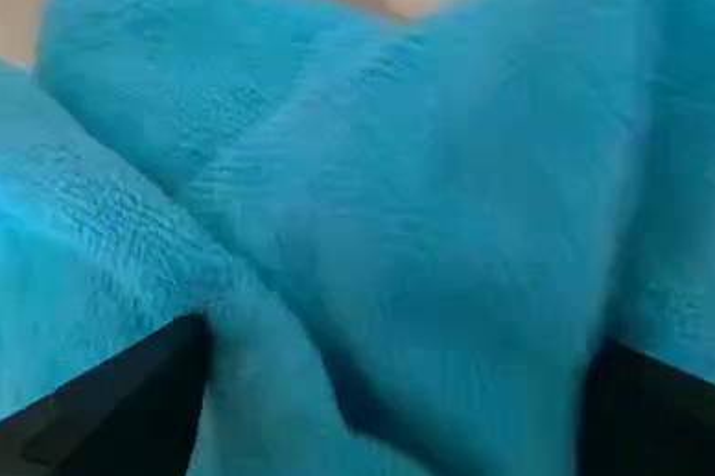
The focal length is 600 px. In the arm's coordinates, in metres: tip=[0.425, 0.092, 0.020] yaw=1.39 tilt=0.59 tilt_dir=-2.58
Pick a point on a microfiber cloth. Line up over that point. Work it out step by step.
Microfiber cloth: pixel (445, 194)
Going straight down, the gripper lands at: (378, 344)
Offset right in the image ≈ 0.014 m
Offset up in the image ≈ 0.026 m
Image right, in the arm's axes = (cos(yaw), sin(yaw)) = (cos(1.39), sin(1.39)) = (0.180, 0.984)
Image up, in the arm's axes = (-sin(yaw), cos(yaw)) = (-0.984, 0.180)
Move = offset right * image right + offset up * image up = 0.014 * (0.180, 0.984) + 0.026 * (-0.984, 0.180) = (-0.023, 0.018) m
Target = tip + move = (0.425, 0.092) + (-0.023, 0.018) = (0.402, 0.110) m
Distance to move = sqrt((-0.023)^2 + 0.018^2) = 0.029 m
Already lined up (within 0.02 m)? 0.029 >= 0.02, so no
